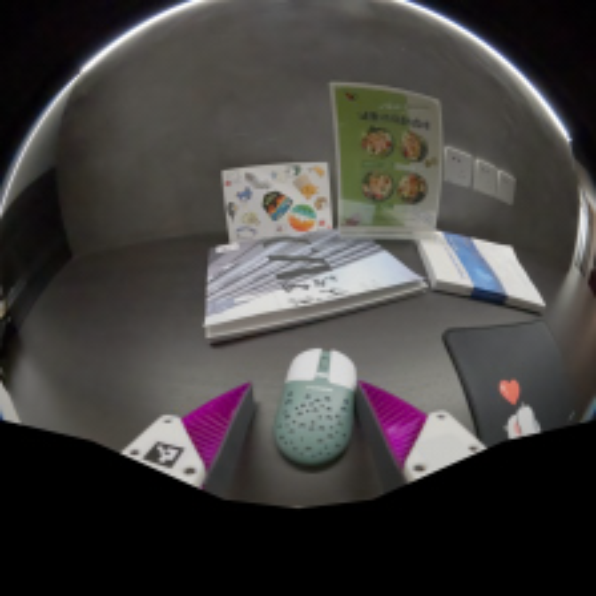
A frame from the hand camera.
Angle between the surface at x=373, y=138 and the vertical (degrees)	0
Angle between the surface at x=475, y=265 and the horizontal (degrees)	2
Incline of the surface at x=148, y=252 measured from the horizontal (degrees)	0
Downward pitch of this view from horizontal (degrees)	38
